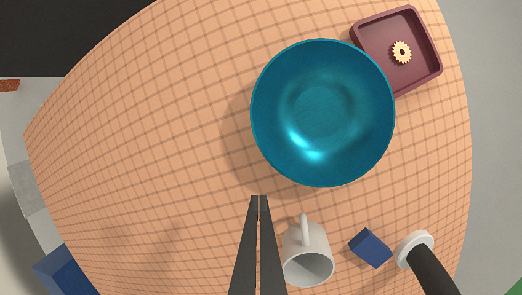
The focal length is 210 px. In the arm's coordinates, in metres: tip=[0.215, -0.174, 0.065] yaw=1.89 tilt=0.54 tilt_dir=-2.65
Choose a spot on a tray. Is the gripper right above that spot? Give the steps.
Tray: at (391, 32)
Spot straight below the gripper: (268, 159)
Offset right in the picture ≈ 0.181 m
Offset up in the picture ≈ 0.188 m
Picture right, in the arm's axes = (cos(yaw), sin(yaw)) = (cos(1.89), sin(1.89)) = (-0.314, 0.949)
Picture up, in the arm's axes = (-sin(yaw), cos(yaw)) = (-0.949, -0.314)
Move = offset right · picture right + offset up · picture up = 0.181 · (-0.314, 0.949) + 0.188 · (-0.949, -0.314) = (-0.235, 0.113) m
Target = tip + move = (0.215, -0.174) + (-0.235, 0.113) = (-0.020, -0.061) m
Length of the move = √((-0.235)² + 0.113²) = 0.261 m
Lined up (within 0.02 m)? 0.261 ≥ 0.02, so no
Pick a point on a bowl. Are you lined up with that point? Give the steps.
Bowl: at (322, 112)
Spot straight below the gripper: (268, 159)
Offset right in the picture ≈ 0.071 m
Offset up in the picture ≈ 0.055 m
Picture right, in the arm's axes = (cos(yaw), sin(yaw)) = (cos(1.89), sin(1.89)) = (-0.314, 0.949)
Picture up, in the arm's axes = (-sin(yaw), cos(yaw)) = (-0.949, -0.314)
Move = offset right · picture right + offset up · picture up = 0.071 · (-0.314, 0.949) + 0.055 · (-0.949, -0.314) = (-0.074, 0.050) m
Target = tip + move = (0.215, -0.174) + (-0.074, 0.050) = (0.141, -0.124) m
Length of the move = √((-0.074)² + 0.050²) = 0.089 m
Lined up (within 0.02 m)? 0.089 ≥ 0.02, so no
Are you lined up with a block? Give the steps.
Block: at (370, 248)
Spot straight below the gripper: (268, 159)
Offset right in the picture ≈ 0.177 m
Offset up in the picture ≈ -0.163 m
Picture right, in the arm's axes = (cos(yaw), sin(yaw)) = (cos(1.89), sin(1.89)) = (-0.314, 0.949)
Picture up, in the arm's axes = (-sin(yaw), cos(yaw)) = (-0.949, -0.314)
Move = offset right · picture right + offset up · picture up = 0.177 · (-0.314, 0.949) + (-0.163) · (-0.949, -0.314) = (0.099, 0.219) m
Target = tip + move = (0.215, -0.174) + (0.099, 0.219) = (0.314, 0.045) m
Length of the move = √(0.099² + 0.219²) = 0.240 m
Lined up (within 0.02 m)? 0.240 ≥ 0.02, so no
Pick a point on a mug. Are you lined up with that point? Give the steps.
Mug: at (306, 263)
Spot straight below the gripper: (268, 159)
Offset right in the picture ≈ 0.068 m
Offset up in the picture ≈ -0.190 m
Picture right, in the arm's axes = (cos(yaw), sin(yaw)) = (cos(1.89), sin(1.89)) = (-0.314, 0.949)
Picture up, in the arm's axes = (-sin(yaw), cos(yaw)) = (-0.949, -0.314)
Move = offset right · picture right + offset up · picture up = 0.068 · (-0.314, 0.949) + (-0.190) · (-0.949, -0.314) = (0.159, 0.124) m
Target = tip + move = (0.215, -0.174) + (0.159, 0.124) = (0.374, -0.050) m
Length of the move = √(0.159² + 0.124²) = 0.202 m
Lined up (within 0.02 m)? 0.202 ≥ 0.02, so no
